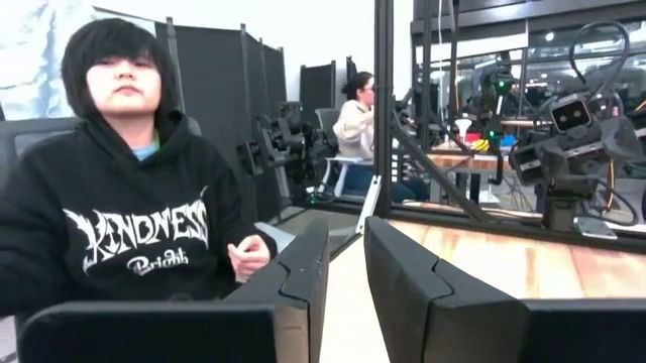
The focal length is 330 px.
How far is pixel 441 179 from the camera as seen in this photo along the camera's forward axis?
28.59 inches

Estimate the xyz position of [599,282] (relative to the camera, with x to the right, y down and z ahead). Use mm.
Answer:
(414, 154, 486)

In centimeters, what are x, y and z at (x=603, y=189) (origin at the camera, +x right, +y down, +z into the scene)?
(54.1, 1.8, 62.6)

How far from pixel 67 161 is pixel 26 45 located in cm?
174.9

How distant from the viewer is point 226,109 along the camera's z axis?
270.7 cm

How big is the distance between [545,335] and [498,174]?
5.954ft

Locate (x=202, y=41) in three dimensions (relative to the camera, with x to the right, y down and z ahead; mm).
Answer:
(-921, -1065, 2524)

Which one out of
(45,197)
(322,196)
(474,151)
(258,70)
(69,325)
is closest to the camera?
(69,325)

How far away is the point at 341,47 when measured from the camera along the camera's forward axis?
374.3cm

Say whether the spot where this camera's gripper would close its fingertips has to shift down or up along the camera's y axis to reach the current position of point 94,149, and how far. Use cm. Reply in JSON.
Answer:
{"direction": "up", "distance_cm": 7.4}

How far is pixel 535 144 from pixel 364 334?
399 mm

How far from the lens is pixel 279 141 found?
0.852 metres

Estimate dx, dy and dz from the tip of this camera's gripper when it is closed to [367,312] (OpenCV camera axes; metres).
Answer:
(0.052, 0.161, 0.336)

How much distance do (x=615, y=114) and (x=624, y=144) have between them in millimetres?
102

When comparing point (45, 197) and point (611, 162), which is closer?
point (611, 162)

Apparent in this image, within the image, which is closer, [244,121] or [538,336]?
[538,336]

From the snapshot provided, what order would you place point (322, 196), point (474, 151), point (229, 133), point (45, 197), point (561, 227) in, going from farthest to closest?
1. point (229, 133)
2. point (474, 151)
3. point (322, 196)
4. point (561, 227)
5. point (45, 197)

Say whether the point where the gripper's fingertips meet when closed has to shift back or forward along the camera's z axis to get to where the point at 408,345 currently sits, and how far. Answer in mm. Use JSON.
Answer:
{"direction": "back", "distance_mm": 37}

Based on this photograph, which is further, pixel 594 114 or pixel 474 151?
pixel 474 151

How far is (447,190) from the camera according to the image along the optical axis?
72.3cm

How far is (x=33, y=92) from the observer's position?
1779 millimetres

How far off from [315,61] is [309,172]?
3033 mm

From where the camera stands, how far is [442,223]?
0.744 m

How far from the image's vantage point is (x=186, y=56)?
2.422m

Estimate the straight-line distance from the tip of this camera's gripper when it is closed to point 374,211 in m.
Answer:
0.714

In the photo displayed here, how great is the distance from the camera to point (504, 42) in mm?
3211

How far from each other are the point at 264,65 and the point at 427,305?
322.3 cm
